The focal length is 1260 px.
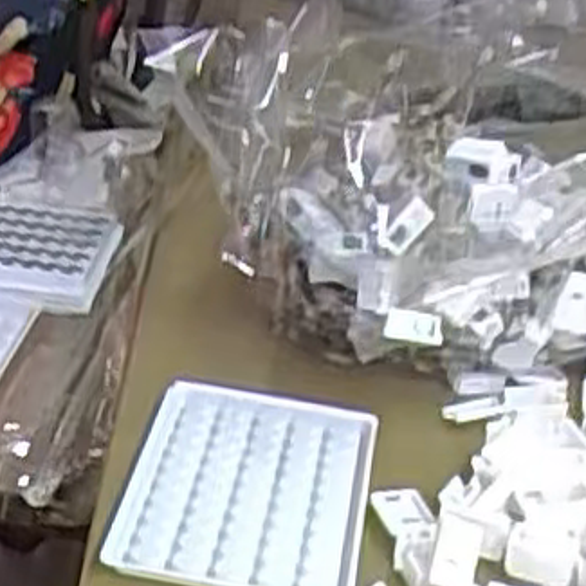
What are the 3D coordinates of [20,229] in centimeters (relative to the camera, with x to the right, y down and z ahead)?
(-16.5, -3.8, 76.2)

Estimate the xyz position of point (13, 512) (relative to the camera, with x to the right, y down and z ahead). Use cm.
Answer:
(-12.7, 10.0, 56.2)

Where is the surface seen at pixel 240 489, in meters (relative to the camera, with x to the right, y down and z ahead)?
(-0.023, 0.088, 0.562)

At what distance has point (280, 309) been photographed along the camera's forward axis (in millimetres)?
601

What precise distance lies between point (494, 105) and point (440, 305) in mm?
139

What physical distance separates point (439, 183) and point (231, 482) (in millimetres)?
166

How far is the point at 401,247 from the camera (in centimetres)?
54.8

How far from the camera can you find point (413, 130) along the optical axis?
24.46 inches

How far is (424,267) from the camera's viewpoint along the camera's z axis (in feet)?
1.719

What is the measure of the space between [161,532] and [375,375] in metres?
0.125

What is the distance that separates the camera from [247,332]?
0.629 m

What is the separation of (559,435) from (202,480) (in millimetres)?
158

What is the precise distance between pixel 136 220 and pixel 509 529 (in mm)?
345

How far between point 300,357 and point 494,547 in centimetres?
16.8

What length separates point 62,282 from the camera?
0.693 m

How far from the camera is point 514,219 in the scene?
21.47 inches

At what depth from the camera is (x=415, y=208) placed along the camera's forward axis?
0.539 metres

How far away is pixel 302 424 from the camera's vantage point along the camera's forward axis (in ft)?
1.803
